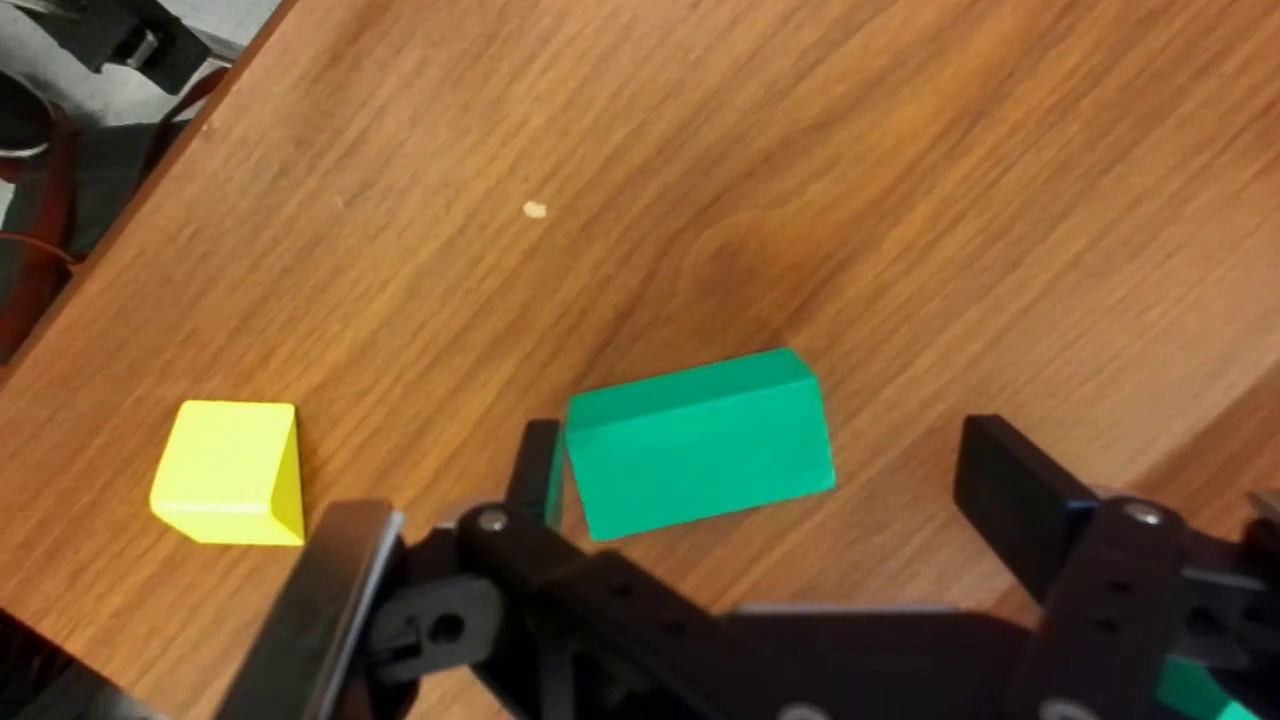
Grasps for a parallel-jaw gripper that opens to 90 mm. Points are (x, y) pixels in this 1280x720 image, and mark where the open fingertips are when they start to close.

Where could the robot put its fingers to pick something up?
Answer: [[139, 475], [338, 478]]

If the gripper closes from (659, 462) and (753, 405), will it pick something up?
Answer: No

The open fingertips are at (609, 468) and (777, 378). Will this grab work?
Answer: No

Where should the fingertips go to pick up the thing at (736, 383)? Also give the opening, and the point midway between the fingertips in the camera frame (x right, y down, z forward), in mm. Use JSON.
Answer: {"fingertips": [[556, 477], [837, 355]], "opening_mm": 82, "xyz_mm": [14, 15, 196]}

